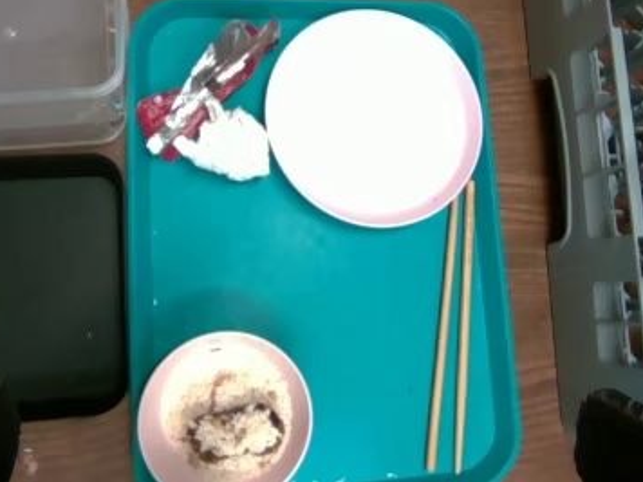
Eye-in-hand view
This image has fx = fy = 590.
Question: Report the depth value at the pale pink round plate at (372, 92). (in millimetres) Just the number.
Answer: 505

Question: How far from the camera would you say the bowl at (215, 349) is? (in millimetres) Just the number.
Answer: 424

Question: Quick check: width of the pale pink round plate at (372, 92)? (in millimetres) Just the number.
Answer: 184

